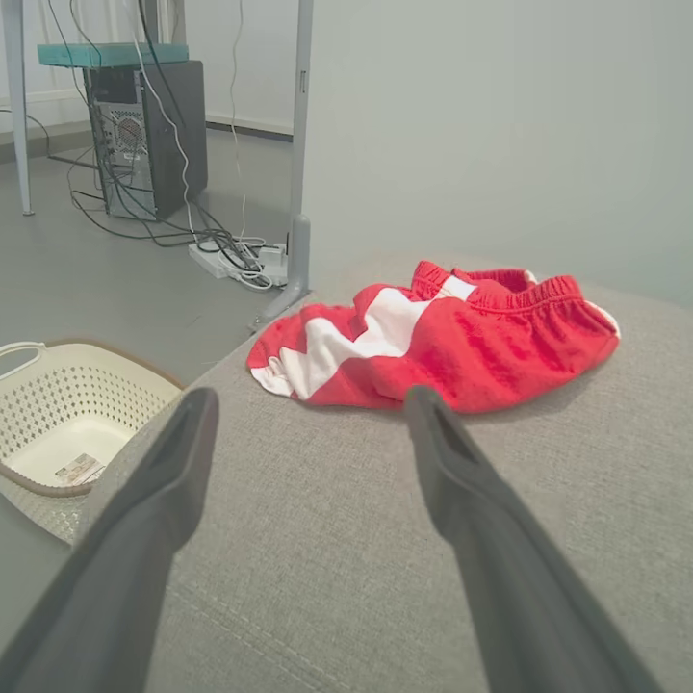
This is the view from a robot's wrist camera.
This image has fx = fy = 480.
Q1. In which direction, left or right, would the computer tower travel across the frame if it were brought toward the middle?
A1. Right.

Q2. To centre the garment located at column 488, row 335 in a zoomed-in view, which direction should the view window pan, right or left?
A2. Right.

Q3. If you covered the left half of this photo with your hand, would most of the computer tower still be visible?
A3. No.

